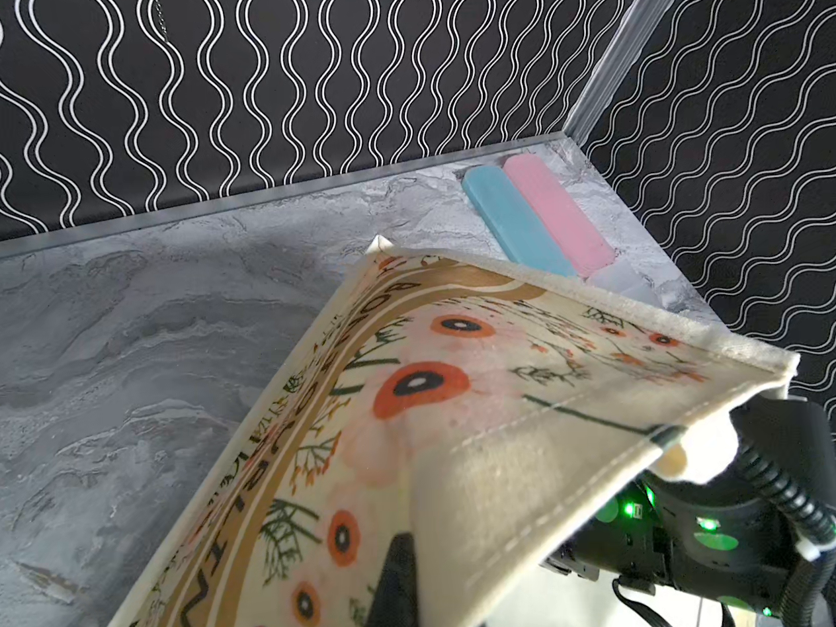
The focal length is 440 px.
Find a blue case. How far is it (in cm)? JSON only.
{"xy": [514, 224], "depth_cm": 64.4}
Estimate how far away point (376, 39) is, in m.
0.501
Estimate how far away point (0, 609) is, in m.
0.315
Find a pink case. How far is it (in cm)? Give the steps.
Pixel: (558, 217)
Edge pixels: (519, 155), (601, 269)
Size in pixels = √((601 − 519)² + (269 − 155)²) = 140 px
Actual size ≈ 21.2 cm
Distance from the camera = focal length × actual size / size in pixels = 440 × 21.2 / 140 = 66.6 cm
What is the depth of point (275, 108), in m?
0.503
